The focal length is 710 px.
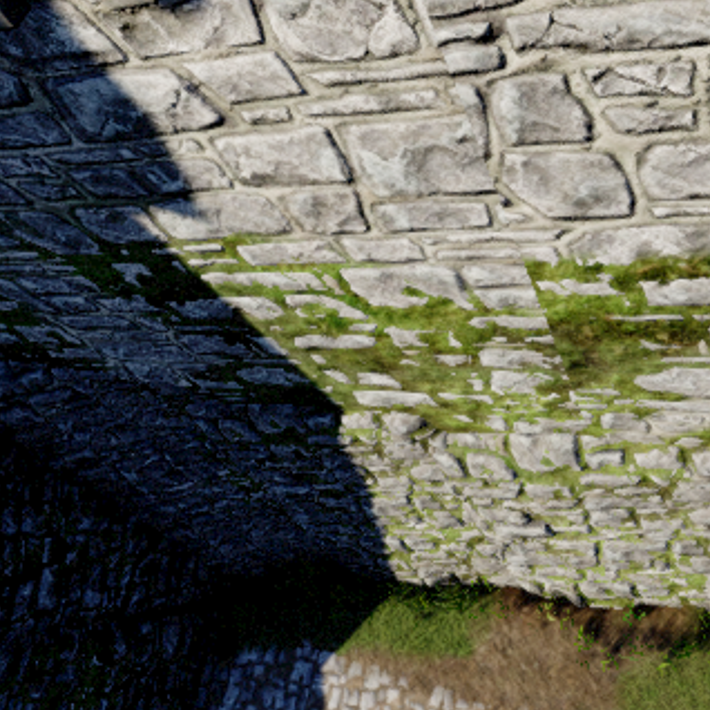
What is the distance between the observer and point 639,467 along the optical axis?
8667mm

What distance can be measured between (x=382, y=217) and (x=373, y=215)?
7 cm

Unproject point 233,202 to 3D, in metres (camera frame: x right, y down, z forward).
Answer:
(-0.92, -1.23, 5.77)

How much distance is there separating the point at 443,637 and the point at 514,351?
317 inches

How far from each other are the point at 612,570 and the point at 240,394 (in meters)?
6.45

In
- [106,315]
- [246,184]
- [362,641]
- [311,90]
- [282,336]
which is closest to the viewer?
[311,90]

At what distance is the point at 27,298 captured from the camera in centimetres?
855

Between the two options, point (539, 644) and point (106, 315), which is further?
point (539, 644)

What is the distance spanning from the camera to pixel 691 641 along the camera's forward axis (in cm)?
1148

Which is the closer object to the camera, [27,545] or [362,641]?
[27,545]

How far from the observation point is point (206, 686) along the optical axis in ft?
48.6

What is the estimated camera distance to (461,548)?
12.2 m

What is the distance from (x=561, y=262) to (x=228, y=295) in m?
3.43

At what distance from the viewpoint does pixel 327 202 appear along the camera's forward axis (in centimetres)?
546

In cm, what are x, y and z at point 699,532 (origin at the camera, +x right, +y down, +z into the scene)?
(488, 249, 968)

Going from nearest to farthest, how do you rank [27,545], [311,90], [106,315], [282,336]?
1. [311,90]
2. [282,336]
3. [106,315]
4. [27,545]

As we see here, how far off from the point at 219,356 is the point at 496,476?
13.0ft

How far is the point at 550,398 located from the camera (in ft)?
25.9

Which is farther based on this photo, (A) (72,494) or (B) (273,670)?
(B) (273,670)

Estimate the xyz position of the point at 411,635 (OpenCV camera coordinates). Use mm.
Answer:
(1139, 5075, 13534)

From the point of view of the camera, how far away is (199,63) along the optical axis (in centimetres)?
444

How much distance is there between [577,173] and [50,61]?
347 cm

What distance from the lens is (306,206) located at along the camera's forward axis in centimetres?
558
